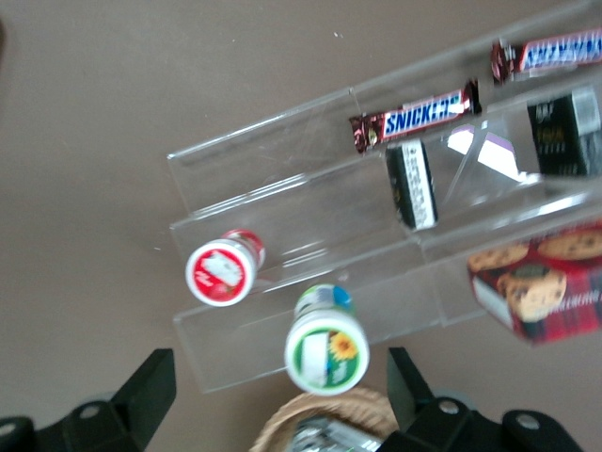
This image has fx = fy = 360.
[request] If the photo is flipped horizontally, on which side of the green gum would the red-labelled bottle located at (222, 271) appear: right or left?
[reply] right
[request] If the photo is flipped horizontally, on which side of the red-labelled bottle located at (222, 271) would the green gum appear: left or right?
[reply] left
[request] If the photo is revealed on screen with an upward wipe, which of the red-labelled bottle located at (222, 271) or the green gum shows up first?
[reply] the green gum
